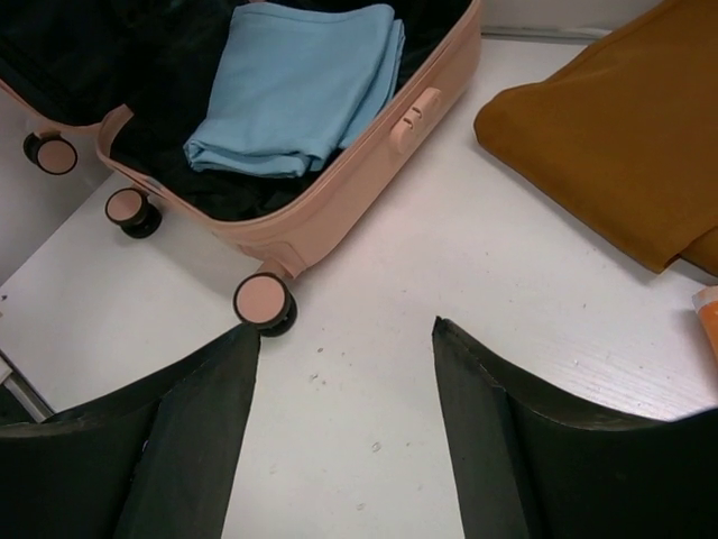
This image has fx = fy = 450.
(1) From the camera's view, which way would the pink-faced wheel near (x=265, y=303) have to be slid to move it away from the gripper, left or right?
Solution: left
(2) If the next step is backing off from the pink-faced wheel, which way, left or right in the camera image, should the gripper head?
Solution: right
